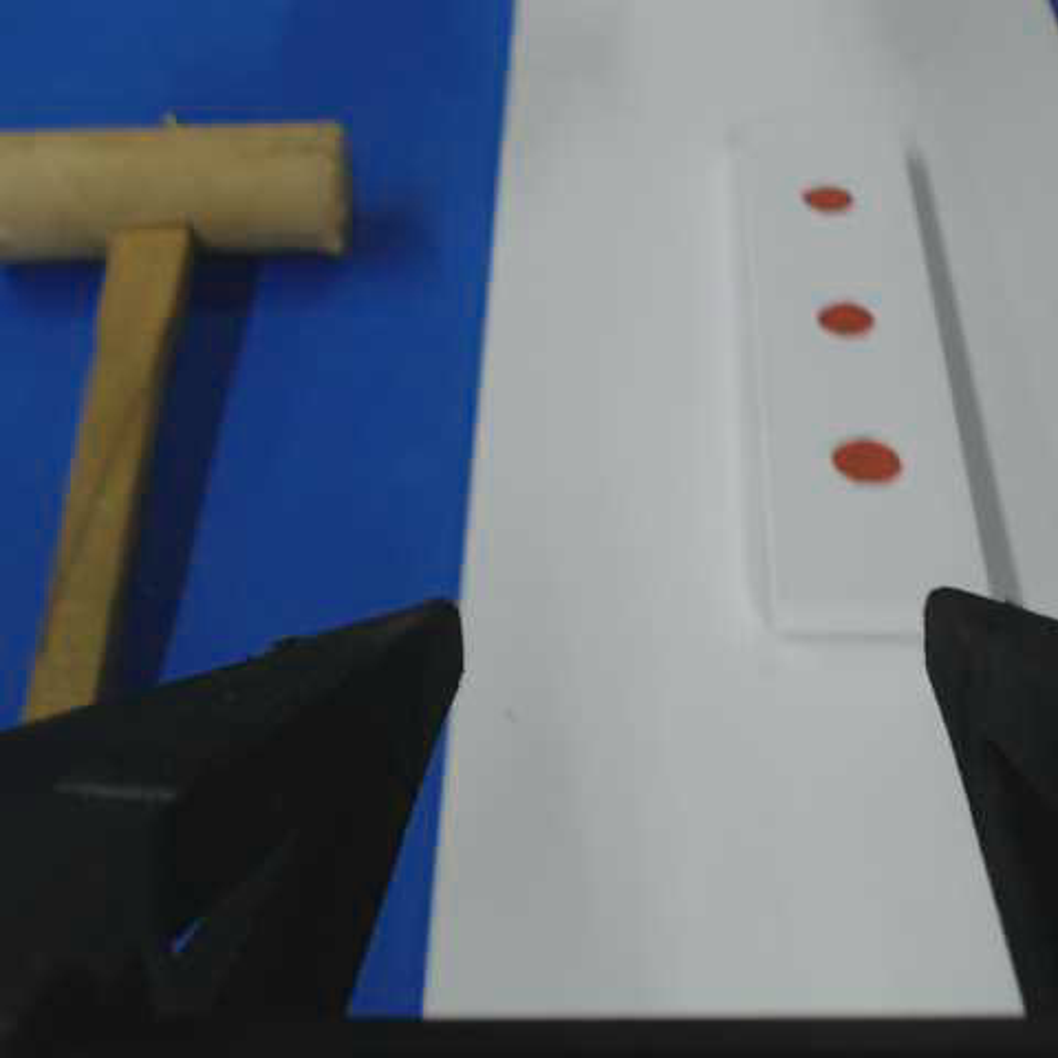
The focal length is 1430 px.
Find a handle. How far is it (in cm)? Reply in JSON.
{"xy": [148, 258], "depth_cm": 42.9}
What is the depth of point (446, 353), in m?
0.427
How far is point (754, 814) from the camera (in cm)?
33.2
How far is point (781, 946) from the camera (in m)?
0.311
